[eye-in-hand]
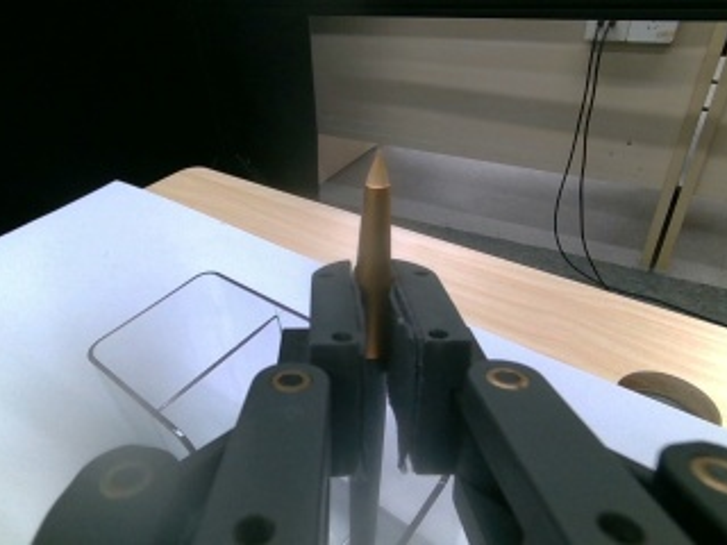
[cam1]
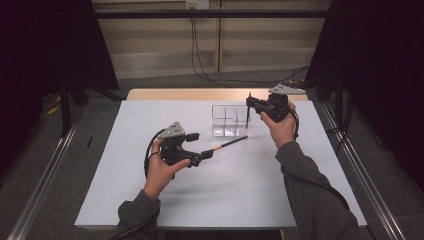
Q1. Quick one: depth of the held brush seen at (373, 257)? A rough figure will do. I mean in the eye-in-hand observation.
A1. 0.1 meters

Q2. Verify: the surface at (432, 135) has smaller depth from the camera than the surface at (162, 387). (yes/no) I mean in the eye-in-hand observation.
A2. No

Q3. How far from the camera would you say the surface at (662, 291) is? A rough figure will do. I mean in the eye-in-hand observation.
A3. 1.4 meters

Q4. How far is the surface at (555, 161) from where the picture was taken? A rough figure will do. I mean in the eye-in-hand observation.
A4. 1.4 meters

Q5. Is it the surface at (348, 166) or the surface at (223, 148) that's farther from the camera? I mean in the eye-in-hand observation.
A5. The surface at (348, 166)

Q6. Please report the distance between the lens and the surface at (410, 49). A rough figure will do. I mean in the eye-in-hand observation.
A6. 1.4 meters

